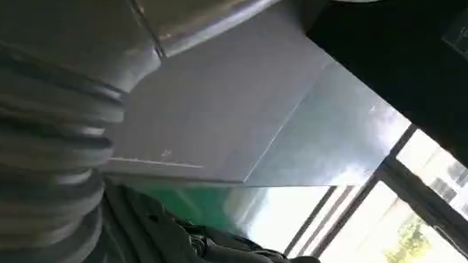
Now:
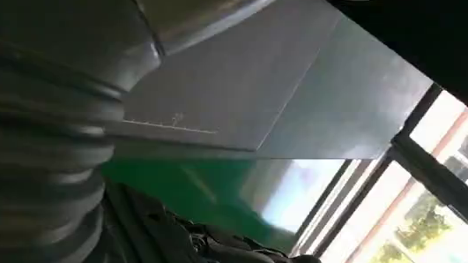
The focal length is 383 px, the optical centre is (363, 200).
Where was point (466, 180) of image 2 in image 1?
[451, 201]
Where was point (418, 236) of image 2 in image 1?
[403, 253]
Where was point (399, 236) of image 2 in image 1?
[384, 255]
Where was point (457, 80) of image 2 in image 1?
[440, 128]
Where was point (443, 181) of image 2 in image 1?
[428, 202]
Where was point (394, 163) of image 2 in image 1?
[381, 183]
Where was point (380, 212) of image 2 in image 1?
[366, 231]
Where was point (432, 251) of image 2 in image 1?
out of view
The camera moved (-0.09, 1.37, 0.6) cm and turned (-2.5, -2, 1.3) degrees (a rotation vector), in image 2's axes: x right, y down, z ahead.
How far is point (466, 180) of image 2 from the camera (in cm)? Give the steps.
Same point in image 1: (451, 201)
Lens distortion: small
Without the rotation = (451, 201) rotated by (2.5, 2, -1.3) degrees = (465, 182)
Shift in y = 182 - 180 = 2 px, too small to triangulate
Depth by eye ≈ 276.8 cm
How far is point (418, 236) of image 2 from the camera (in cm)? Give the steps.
Same point in image 1: (403, 253)
Lens distortion: small
Without the rotation = (403, 253) rotated by (2.5, 2, -1.3) degrees = (417, 235)
Shift in x = 417 - 418 = -1 px, too small to triangulate
Depth by eye ≈ 289.9 cm
